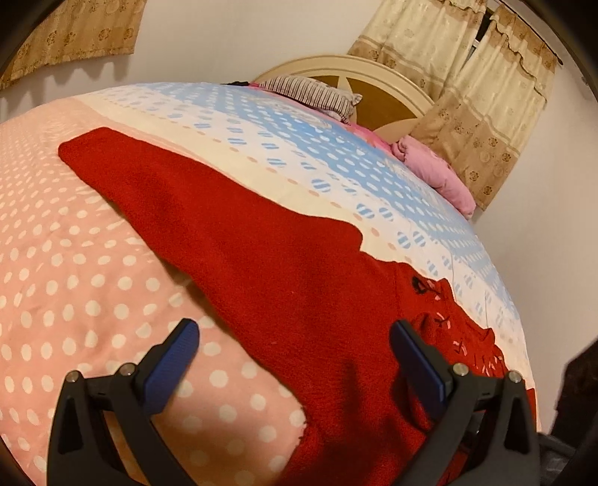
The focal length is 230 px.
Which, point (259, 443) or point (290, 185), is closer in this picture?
point (259, 443)

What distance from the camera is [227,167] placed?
247 mm

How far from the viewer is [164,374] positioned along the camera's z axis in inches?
2.70

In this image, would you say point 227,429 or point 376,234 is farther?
point 376,234

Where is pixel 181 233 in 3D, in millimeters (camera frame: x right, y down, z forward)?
(-74, -15, 142)

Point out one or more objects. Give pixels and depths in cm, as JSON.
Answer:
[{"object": "headboard", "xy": [373, 75], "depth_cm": 110.1}, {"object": "red knit sweater", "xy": [283, 269], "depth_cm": 16.1}, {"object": "striped pillow", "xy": [314, 95], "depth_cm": 110.3}]

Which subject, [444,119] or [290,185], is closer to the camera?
[290,185]

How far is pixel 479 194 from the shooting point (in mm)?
1218

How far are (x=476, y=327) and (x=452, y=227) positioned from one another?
444 mm

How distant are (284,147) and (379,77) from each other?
1381 millimetres

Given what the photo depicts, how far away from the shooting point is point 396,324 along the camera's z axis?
0.10 meters

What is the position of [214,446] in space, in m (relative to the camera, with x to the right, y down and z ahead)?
(-0.034, 0.084, 0.071)

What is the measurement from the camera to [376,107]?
122.9 cm

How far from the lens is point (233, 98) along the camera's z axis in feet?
2.00

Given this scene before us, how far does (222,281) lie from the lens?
0.13m

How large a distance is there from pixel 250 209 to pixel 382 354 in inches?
6.10

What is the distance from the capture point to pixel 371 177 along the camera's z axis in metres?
0.49

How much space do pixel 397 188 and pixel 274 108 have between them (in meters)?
0.50
